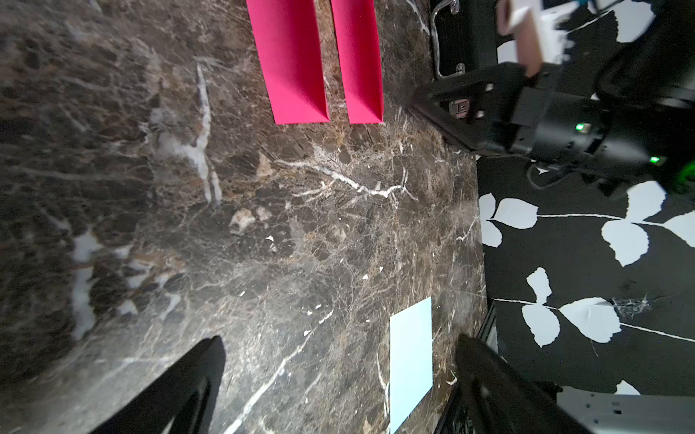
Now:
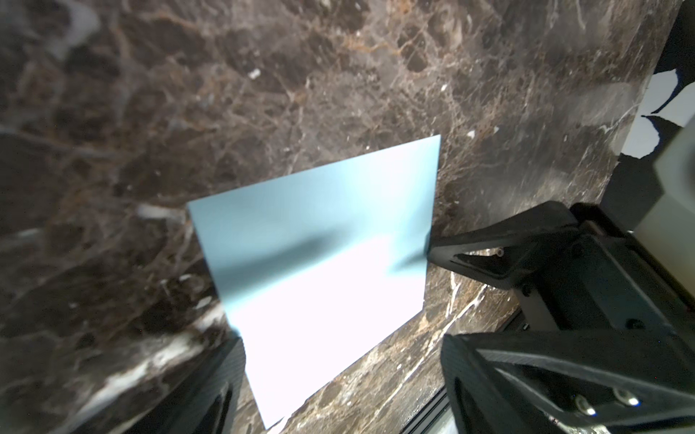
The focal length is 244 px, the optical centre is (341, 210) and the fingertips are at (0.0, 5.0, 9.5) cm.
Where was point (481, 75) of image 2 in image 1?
[362, 246]
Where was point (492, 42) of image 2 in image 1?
[363, 229]
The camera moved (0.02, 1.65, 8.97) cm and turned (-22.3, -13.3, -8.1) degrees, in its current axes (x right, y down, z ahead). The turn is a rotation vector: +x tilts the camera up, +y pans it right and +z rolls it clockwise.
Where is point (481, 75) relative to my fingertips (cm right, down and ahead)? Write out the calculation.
Same point in image 1: (362, 246)
Lens distortion: small, but non-square pixels can throw off triangulation
Depth ≈ 13.1 cm
Right of the camera ≈ 7.6 cm
Down from the camera ≈ -6.8 cm
Offset = (right, down, depth) − fingertips = (7.6, -6.8, 13.1) − (0.0, 5.0, 9.5) = (7.6, -11.8, 3.6) cm
Between the fingers? no
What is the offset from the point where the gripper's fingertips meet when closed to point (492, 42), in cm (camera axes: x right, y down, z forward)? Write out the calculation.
Same point in image 1: (363, 229)
Lens distortion: small, but non-square pixels can throw off triangulation
Depth ≈ 12.7 cm
Right of the camera ≈ 7.9 cm
Down from the camera ≈ -8.3 cm
Offset = (right, down, depth) − fingertips = (7.9, -8.3, 12.7) − (0.0, 5.0, 9.5) = (7.9, -13.3, 3.2) cm
Between the fingers? no
